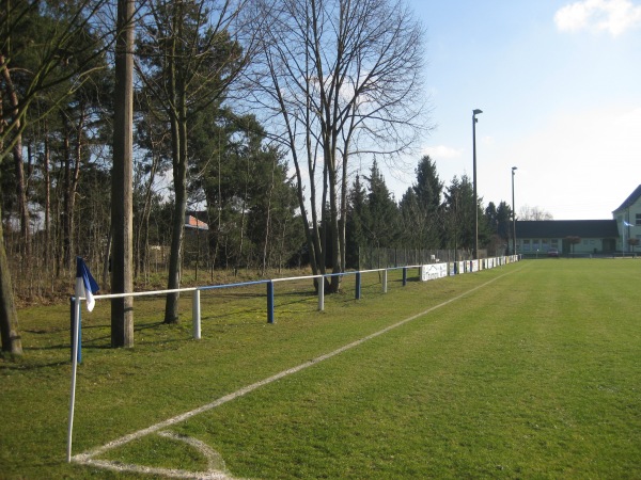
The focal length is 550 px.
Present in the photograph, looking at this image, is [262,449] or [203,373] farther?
[203,373]

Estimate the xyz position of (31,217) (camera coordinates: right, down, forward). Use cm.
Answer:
(-1238, -98, 2338)

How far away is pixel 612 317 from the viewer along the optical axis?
1412 centimetres

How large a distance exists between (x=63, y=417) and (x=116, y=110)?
5939mm

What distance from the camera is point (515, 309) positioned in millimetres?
16234

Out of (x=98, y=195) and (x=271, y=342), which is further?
(x=98, y=195)

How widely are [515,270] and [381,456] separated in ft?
143

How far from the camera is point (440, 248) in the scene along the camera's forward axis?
57.5 metres

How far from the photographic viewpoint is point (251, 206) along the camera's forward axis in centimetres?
3894

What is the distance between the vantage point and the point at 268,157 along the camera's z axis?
38.1 m

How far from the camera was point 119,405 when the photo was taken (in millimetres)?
6215

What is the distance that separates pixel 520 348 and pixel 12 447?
805 centimetres

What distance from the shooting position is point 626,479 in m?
4.22

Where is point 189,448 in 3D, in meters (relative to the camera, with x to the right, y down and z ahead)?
(-1.16, 1.85, 4.84)

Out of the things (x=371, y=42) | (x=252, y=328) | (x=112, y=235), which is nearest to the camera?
(x=112, y=235)

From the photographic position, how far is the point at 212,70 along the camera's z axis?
43.4 feet

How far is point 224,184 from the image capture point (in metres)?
36.0

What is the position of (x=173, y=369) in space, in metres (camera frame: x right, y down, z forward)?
(-2.20, 1.94, 8.16)

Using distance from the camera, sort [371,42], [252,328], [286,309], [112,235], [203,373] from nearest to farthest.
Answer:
1. [203,373]
2. [112,235]
3. [252,328]
4. [286,309]
5. [371,42]

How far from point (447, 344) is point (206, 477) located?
6.90 m

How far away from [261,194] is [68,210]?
16.4 m

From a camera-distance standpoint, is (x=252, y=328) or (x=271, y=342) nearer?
(x=271, y=342)

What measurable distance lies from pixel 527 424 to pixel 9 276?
7.62 m
